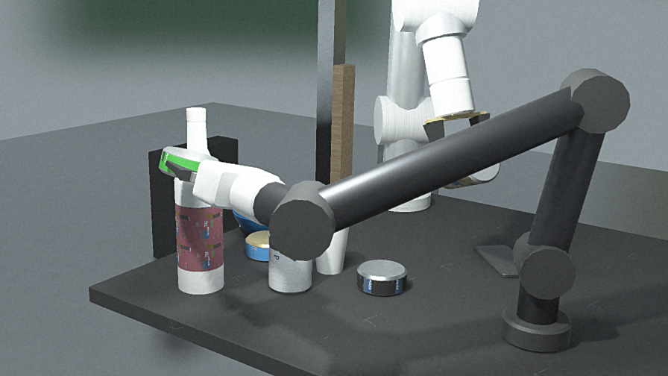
Q: how far the bottle at <197, 224> from the spot at pixel <335, 241>
A: 0.246 m
Q: Which is further off, the phone at <499, 259> or the spot at pixel <399, 133>?
A: the spot at pixel <399, 133>
Q: What's the camera's distance to the bottle at <197, 224>?
A: 1.149 m
Q: Seen from the camera, which is farther off, the spot at pixel <558, 323> or the spot at pixel <361, 290>?
A: the spot at pixel <361, 290>
Q: Estimate how far from the lens the can at <382, 277> is.
A: 1.181 m
Q: What's the depth of the spot at pixel <186, 261> in this frame?
A: 1.170 m
Q: How far into the scene is the spot at pixel <462, 180>, counting from the camera?
A: 1.154 m
Q: how far is it the phone at <499, 259> to the spot at pixel <361, 290>
A: 0.298 m
